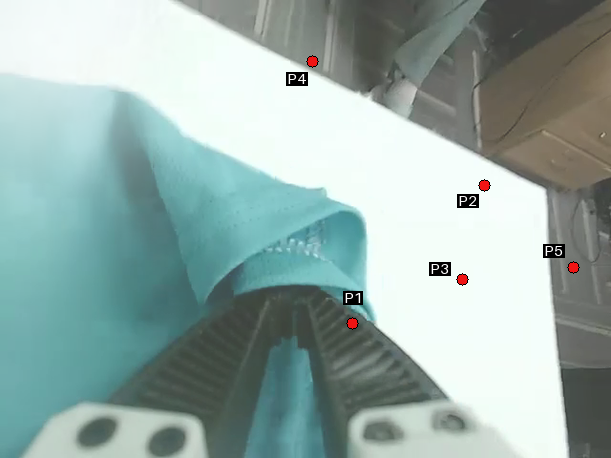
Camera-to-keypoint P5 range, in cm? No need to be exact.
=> 172 cm
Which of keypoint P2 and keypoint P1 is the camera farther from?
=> keypoint P2
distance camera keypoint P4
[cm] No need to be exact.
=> 127 cm
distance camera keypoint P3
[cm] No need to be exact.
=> 33 cm
